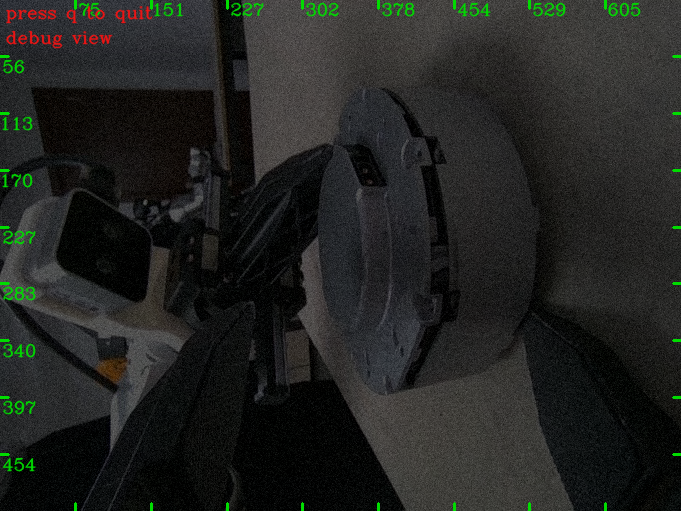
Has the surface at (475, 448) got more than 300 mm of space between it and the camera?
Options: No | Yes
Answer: No
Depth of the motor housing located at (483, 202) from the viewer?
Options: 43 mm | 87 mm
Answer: 87 mm
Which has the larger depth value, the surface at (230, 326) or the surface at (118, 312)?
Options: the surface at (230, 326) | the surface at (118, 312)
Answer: the surface at (118, 312)
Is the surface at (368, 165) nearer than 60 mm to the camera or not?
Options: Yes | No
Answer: No
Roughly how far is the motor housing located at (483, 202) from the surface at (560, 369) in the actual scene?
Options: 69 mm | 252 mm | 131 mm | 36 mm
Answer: 36 mm
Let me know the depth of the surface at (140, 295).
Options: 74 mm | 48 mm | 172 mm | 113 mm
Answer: 172 mm
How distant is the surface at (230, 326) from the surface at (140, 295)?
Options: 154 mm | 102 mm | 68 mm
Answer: 102 mm
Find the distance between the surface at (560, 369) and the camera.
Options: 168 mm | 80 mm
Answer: 80 mm
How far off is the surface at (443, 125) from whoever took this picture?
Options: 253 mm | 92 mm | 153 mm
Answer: 92 mm
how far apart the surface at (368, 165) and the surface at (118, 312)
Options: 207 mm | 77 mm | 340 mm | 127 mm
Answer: 127 mm
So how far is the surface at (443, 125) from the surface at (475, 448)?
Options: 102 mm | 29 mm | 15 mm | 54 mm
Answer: 102 mm
